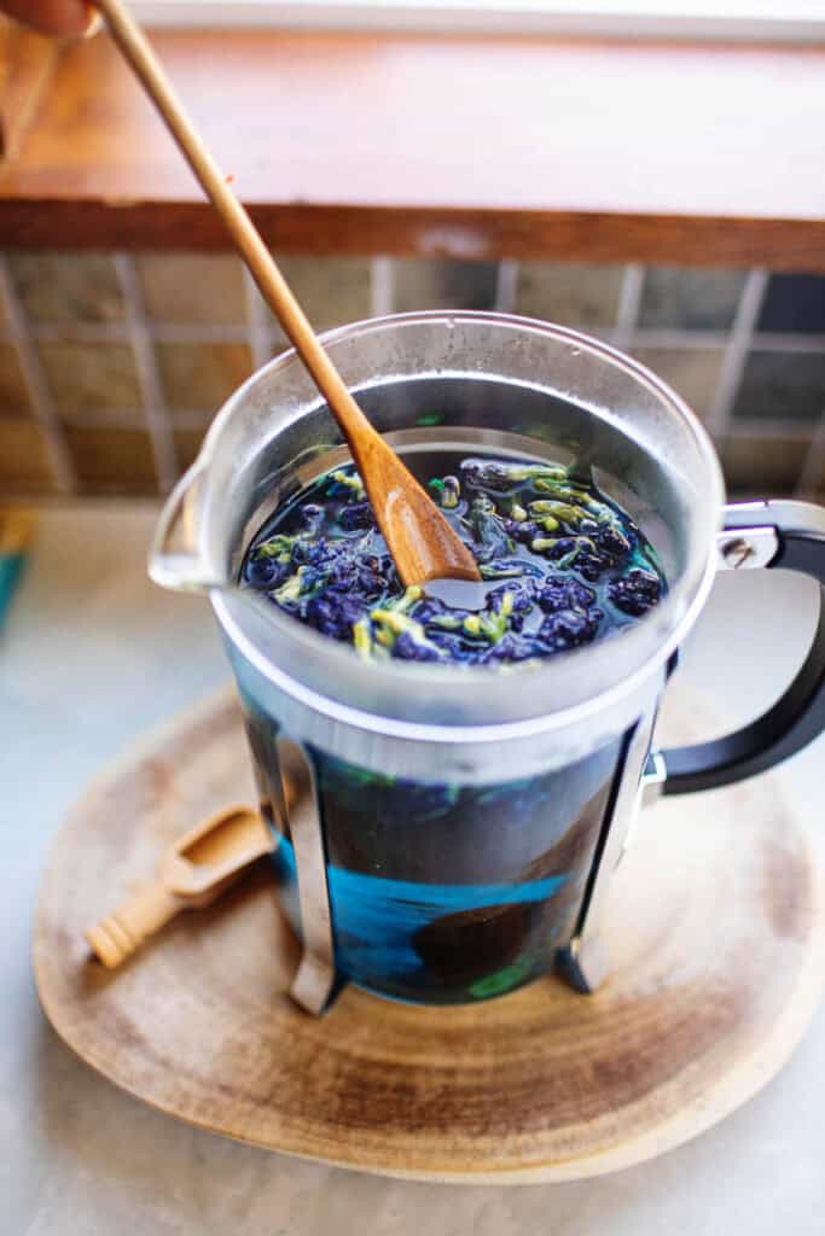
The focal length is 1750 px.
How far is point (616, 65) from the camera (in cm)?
67.0
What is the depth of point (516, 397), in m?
0.51
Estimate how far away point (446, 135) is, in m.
0.64
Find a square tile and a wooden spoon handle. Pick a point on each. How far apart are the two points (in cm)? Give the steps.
Square tile: pixel (67, 287), depth ≈ 65.0 cm
Wooden spoon handle: pixel (133, 923), depth ≈ 54.0 cm
Offset across the image ≈ 22.2 cm
Depth offset = 65.0 - 54.0 = 11.0 cm
Total distance = sqrt(offset across the image^2 + depth offset^2) = sqrt(22.2^2 + 11.0^2) = 24.8 cm
